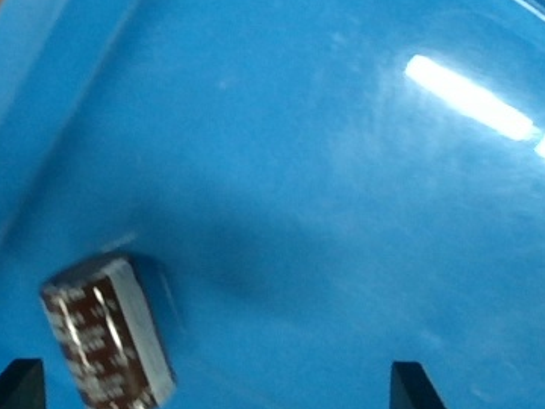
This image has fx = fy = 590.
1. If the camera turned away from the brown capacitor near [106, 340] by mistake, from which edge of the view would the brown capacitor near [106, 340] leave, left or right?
left
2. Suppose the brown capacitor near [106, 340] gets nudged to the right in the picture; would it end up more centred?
yes
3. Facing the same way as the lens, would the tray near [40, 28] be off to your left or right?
left
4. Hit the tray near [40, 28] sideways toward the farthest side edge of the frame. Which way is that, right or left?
right
